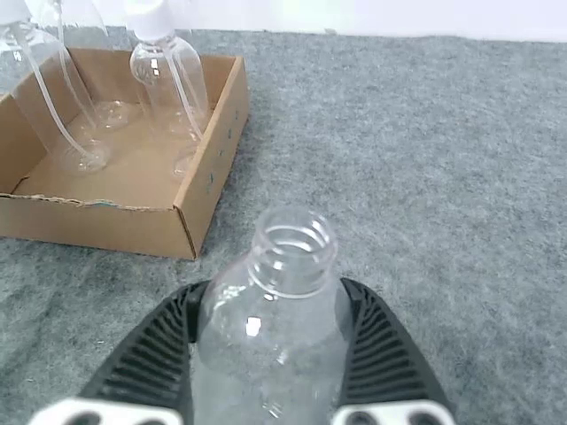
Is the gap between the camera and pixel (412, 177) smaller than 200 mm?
no
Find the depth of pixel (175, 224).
231 mm
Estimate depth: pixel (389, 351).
93 mm
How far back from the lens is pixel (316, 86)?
396 mm
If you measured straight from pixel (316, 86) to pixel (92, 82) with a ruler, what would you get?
211 mm
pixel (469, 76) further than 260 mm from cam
yes
